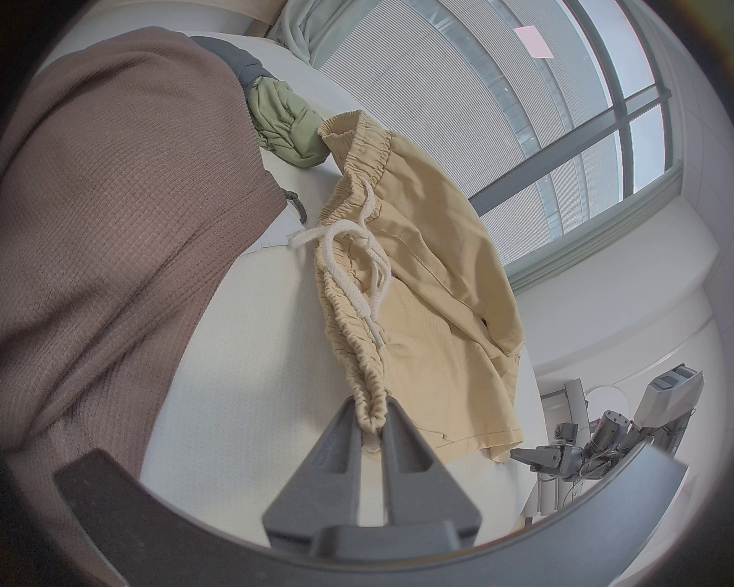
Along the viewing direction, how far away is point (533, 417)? Approx. 18.4 inches.
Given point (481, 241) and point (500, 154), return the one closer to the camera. Point (481, 241).
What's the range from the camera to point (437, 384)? Approx. 6.5 inches.
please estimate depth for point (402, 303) Approx. 6.7 inches.
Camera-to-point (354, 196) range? Approx. 4.7 inches.
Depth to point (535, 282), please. Approx. 62.0 inches.
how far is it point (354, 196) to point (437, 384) Approx. 6.6 inches.
